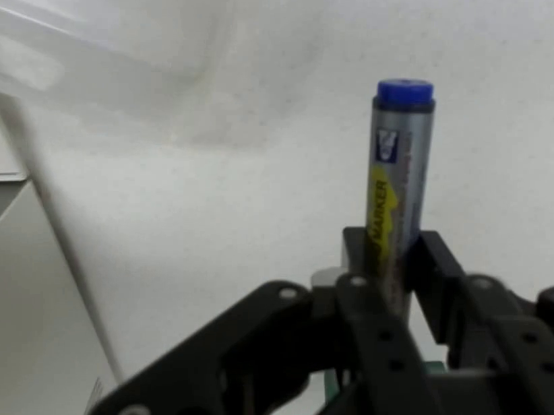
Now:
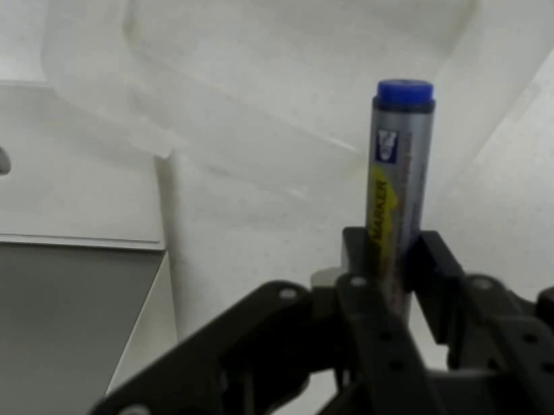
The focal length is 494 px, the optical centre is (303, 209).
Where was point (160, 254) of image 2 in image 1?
[19, 184]
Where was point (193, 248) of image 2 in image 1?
[62, 177]
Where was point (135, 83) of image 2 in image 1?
out of view
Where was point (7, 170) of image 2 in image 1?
out of view
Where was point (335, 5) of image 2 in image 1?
out of view
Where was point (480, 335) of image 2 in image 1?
on the gripper
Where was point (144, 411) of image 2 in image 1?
on the gripper
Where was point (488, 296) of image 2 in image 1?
on the gripper
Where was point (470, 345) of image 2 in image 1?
on the gripper
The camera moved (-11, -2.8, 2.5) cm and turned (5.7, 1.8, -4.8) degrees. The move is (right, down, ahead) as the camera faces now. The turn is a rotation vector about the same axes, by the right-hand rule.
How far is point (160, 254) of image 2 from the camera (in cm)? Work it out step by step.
In image 1: (19, 184)
Lens distortion: small
Without the rotation = (19, 184) rotated by (-5.7, -1.8, 4.8) degrees = (0, 208)
Disparity in x = 0 - 160 = -160 px
Pixels from centre = 0 - 303 = -303 px
Depth = (focal length * move right - pixels from centre * move ahead) / disparity = (494 * (-11) - (-303) * 2.5) / (-160) = (-5434 - (-757.5)) / (-160) = -4676.5 / (-160) = 29.2 cm
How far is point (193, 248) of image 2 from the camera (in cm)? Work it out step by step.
In image 1: (62, 177)
Lens distortion: small
Without the rotation = (62, 177) rotated by (-5.7, -1.8, 4.8) degrees = (45, 205)
Disparity in x = 45 - 193 = -148 px
Pixels from centre = 45 - 303 = -258 px
Depth = (focal length * move right - pixels from centre * move ahead) / disparity = (494 * (-11) - (-258) * 2.5) / (-148) = (-5434 - (-645)) / (-148) = -4789 / (-148) = 32.4 cm
